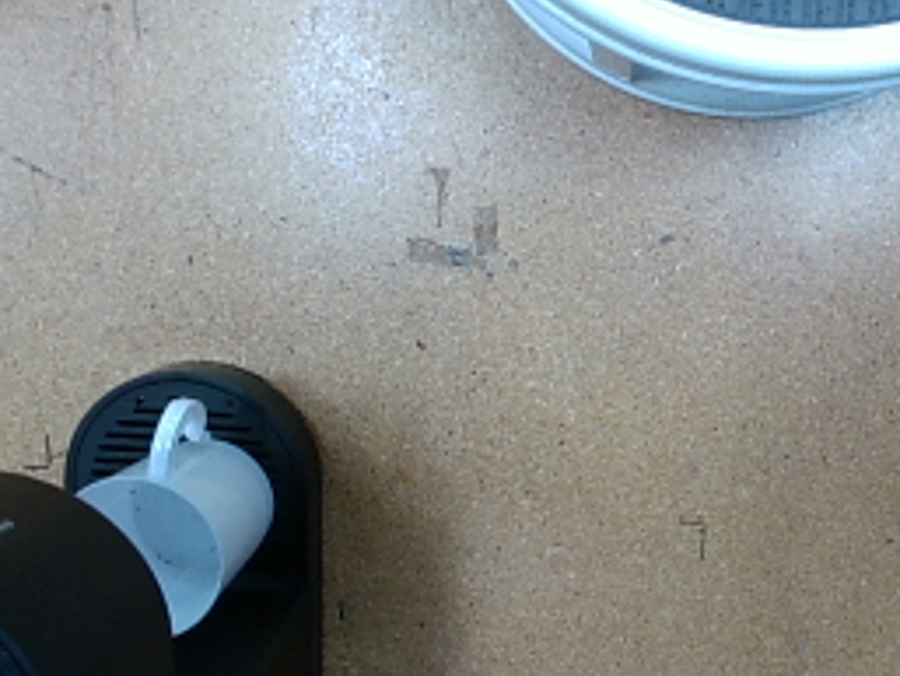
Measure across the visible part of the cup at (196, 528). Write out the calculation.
True size: about 6.4 cm
Endpoints: (134, 463), (236, 569)
Apparent size = sqrt((236 - 134)^2 + (569 - 463)^2) = 147 px
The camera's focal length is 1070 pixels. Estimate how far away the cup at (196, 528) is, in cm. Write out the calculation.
Depth = focal length * true size / apparent size = 1070 * 6.4 / 147 = 46.6 cm
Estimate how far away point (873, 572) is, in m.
0.560
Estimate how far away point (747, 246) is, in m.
0.526
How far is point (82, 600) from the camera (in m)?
0.320
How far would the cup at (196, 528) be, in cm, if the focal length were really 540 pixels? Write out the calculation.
Depth = focal length * true size / apparent size = 540 * 6.4 / 147 = 23.5 cm
